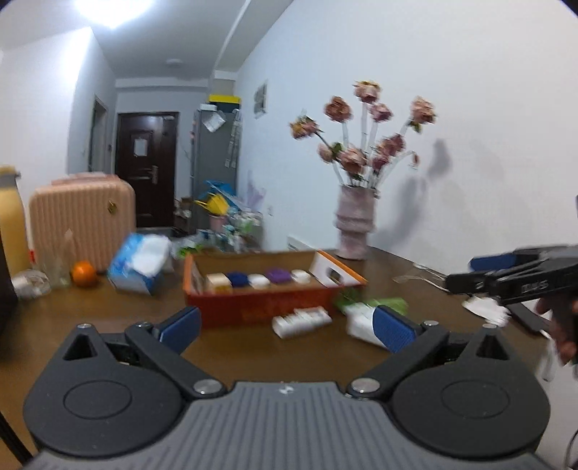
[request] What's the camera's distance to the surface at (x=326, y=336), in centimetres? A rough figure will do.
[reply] Roughly 43 centimetres
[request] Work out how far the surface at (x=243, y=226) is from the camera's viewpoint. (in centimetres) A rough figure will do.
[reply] Roughly 222 centimetres
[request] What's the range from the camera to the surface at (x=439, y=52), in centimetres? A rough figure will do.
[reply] Roughly 64 centimetres
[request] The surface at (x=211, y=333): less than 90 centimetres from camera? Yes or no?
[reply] Yes
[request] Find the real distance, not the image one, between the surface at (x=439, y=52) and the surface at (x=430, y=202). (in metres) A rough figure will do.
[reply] Roughly 0.54 metres
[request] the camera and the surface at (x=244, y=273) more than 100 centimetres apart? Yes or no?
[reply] No
